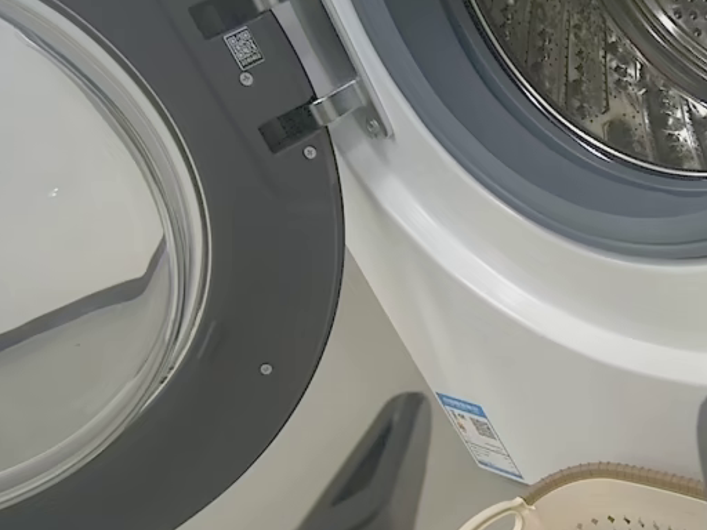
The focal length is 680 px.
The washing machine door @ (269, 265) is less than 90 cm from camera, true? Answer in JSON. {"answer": true}
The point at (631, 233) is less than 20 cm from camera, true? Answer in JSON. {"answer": false}
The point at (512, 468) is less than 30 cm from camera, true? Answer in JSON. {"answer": false}
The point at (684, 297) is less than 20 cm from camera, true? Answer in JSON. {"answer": false}
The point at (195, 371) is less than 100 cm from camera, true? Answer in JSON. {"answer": true}
